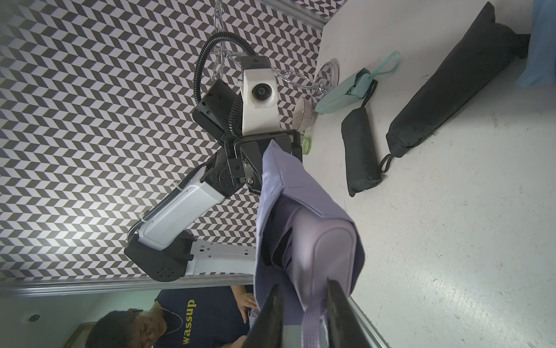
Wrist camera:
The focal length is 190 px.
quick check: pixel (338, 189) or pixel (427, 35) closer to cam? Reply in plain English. Of the two, pixel (338, 189) and pixel (427, 35), the one nearest the camera is pixel (427, 35).
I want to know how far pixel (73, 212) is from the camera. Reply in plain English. Pixel (73, 212) has a depth from the camera of 617 millimeters.
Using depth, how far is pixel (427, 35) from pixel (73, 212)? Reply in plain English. As the crow flies, pixel (427, 35) to pixel (73, 212) is 1014 millimeters.
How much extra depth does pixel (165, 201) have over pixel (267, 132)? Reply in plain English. Taking pixel (267, 132) as the reference, pixel (165, 201) is farther away by 104 millimeters.
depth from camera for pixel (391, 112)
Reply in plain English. The distance from the camera to pixel (391, 112) is 373 millimeters.
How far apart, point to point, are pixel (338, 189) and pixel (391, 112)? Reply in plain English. The direct distance between pixel (338, 189) and pixel (391, 112) works out to 202 millimeters.
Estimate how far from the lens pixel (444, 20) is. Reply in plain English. The depth of pixel (444, 20) is 304 millimeters.
